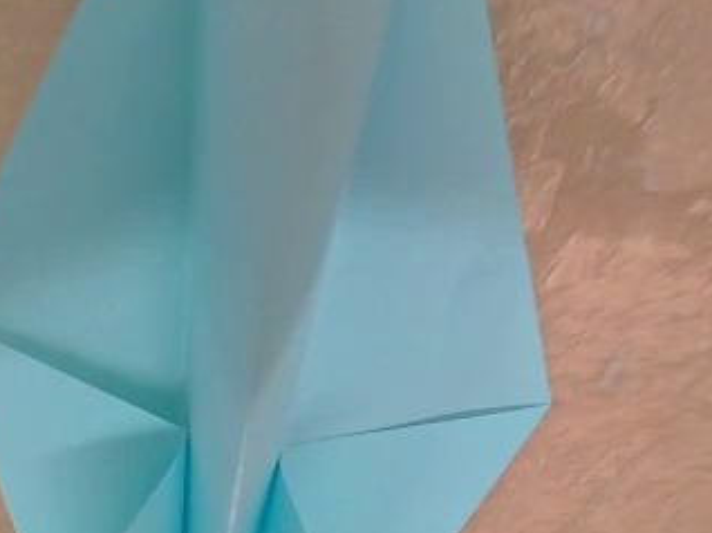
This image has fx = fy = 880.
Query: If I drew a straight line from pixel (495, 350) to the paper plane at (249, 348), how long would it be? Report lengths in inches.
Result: 2.1 inches
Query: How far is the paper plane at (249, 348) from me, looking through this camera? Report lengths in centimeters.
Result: 16.9 centimeters
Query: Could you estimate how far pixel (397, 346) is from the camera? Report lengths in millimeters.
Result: 185 millimeters
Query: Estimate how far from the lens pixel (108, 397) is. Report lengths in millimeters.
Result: 164 millimeters
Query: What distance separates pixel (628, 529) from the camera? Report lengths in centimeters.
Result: 18.8 centimeters
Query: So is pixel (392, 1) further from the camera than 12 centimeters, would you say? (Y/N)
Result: Y
